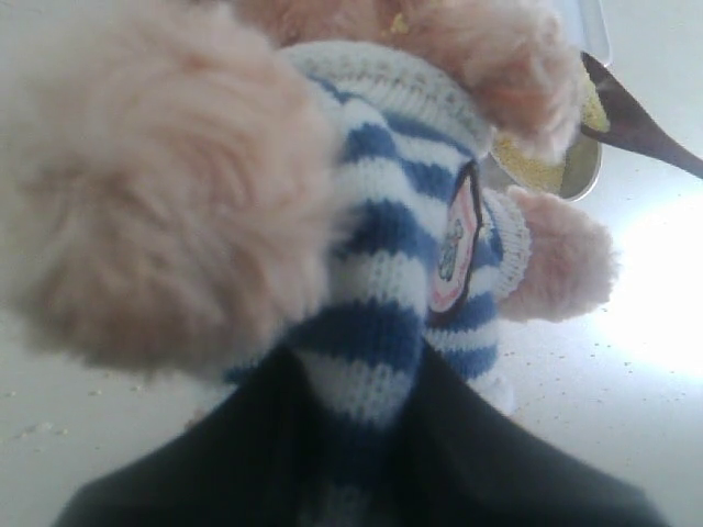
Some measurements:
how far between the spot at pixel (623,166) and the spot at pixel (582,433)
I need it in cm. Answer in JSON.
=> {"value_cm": 26.6}
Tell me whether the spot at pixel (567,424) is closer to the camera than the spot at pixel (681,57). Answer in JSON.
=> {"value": true}
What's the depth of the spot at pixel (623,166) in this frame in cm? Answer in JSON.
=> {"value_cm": 51.9}
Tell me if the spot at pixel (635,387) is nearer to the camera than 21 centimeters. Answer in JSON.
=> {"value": false}
